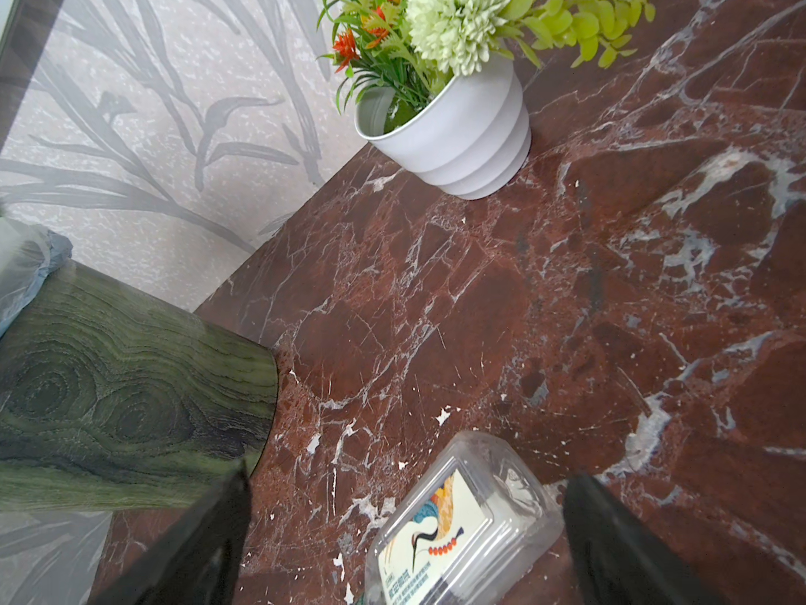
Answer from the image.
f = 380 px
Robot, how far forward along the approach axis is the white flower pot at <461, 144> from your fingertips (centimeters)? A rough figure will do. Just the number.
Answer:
23
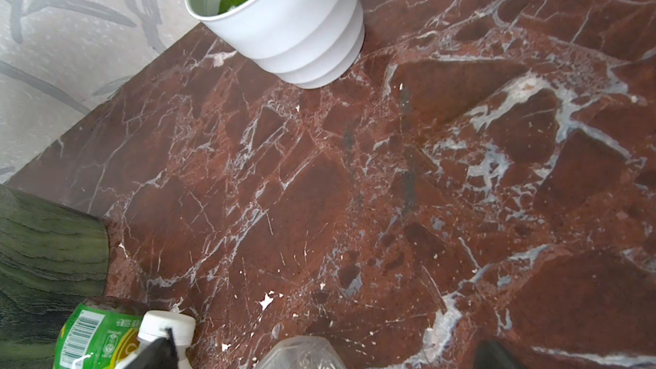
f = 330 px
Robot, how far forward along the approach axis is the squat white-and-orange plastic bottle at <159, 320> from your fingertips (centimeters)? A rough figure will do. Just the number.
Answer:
11
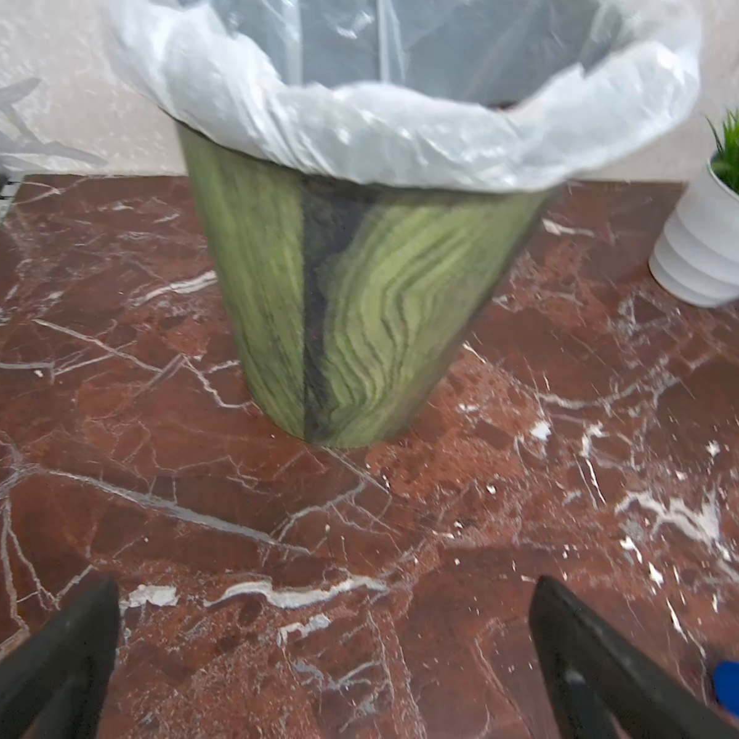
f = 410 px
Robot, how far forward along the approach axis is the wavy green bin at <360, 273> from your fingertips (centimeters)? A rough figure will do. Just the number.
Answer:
12
